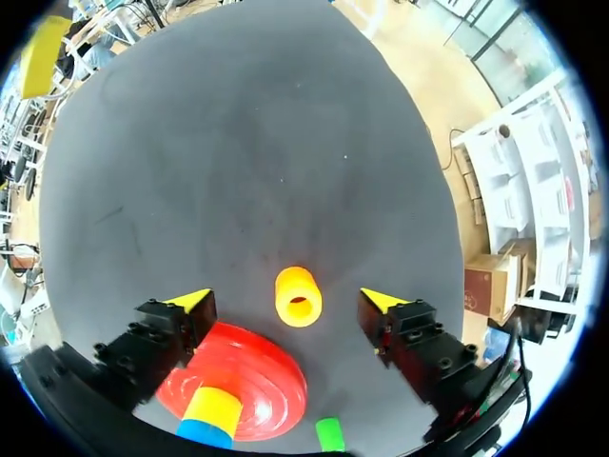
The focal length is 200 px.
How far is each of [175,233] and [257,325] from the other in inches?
4.19

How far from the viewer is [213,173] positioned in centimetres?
16.0

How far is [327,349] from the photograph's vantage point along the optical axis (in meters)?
0.15

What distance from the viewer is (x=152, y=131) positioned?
6.30 inches

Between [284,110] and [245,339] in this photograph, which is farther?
[284,110]

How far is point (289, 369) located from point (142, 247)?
177mm

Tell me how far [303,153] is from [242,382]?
203mm

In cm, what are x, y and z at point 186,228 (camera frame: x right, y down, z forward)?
(-9.1, 0.6, 15.6)

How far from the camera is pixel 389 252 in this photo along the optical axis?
16.0 centimetres

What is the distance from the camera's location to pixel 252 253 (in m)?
0.16

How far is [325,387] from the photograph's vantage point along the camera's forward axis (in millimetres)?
151

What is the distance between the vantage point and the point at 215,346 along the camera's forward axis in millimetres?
129

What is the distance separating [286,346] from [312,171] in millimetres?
152

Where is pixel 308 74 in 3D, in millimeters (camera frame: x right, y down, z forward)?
(16, -154, 168)

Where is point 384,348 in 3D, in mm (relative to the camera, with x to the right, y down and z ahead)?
(41, 57, 71)

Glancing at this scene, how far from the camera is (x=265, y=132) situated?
0.16 meters

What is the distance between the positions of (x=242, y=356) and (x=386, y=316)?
0.382 ft

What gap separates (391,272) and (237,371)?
157mm

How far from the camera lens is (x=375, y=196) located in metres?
0.16
